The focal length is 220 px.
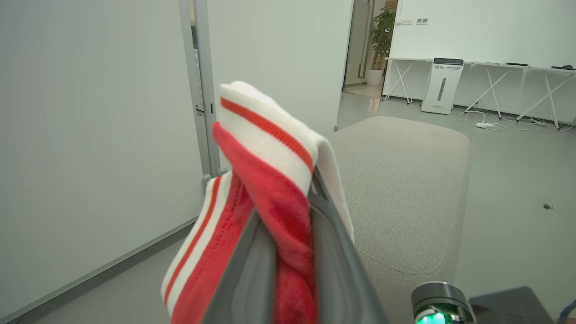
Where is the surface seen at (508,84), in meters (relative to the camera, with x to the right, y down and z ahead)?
(2.707, -0.871, 2.574)

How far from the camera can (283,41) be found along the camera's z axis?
3.113ft

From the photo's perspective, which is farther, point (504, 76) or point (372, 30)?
point (372, 30)

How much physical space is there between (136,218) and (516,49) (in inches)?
148.30

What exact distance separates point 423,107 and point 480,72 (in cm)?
76.0

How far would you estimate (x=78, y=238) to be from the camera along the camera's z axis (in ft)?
1.877

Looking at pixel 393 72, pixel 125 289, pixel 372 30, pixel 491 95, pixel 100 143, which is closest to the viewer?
pixel 100 143

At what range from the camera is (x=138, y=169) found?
0.649 m

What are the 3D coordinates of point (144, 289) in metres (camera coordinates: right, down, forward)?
(-0.438, 0.408, 0.650)

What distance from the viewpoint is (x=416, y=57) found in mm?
3167

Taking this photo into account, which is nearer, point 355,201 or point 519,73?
point 355,201

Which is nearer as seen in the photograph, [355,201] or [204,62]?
[355,201]

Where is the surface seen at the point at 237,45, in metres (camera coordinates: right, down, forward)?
(-0.181, -0.394, 0.784)

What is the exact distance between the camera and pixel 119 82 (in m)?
0.556

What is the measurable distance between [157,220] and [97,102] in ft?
1.344

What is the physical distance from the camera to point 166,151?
70.0 centimetres

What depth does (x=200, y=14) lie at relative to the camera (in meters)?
0.661

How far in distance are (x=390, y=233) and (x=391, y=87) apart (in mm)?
3916

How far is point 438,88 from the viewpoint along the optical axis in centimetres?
286.2

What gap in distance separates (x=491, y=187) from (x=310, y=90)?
1199mm

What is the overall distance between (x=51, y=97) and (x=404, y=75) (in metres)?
4.030

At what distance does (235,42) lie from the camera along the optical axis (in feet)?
2.545

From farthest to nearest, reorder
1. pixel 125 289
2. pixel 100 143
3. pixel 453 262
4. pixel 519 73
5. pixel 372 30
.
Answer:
pixel 372 30 > pixel 519 73 > pixel 125 289 > pixel 100 143 > pixel 453 262
